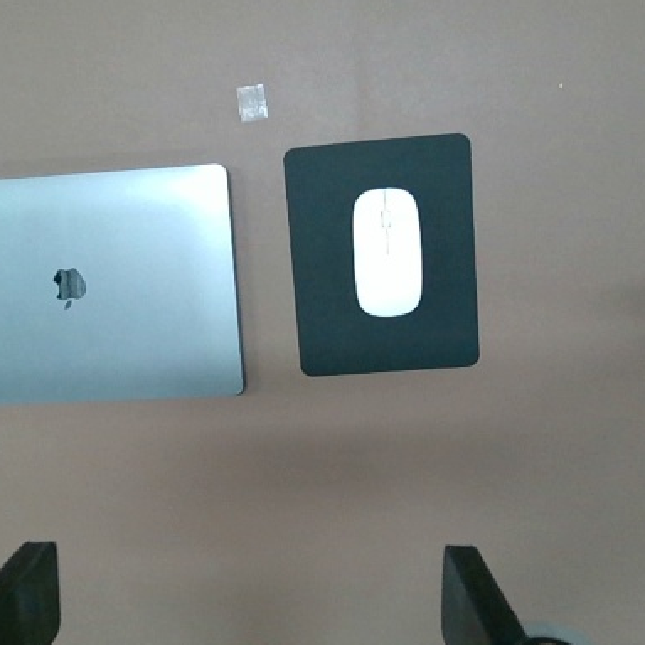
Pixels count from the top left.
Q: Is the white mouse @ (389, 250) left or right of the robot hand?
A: right
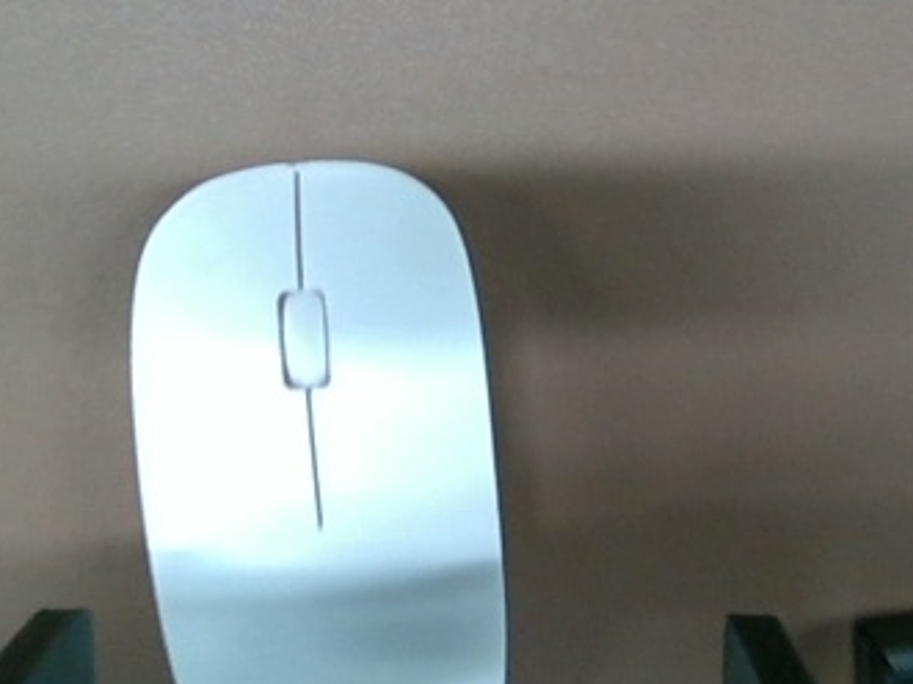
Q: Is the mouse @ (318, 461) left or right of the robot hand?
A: left
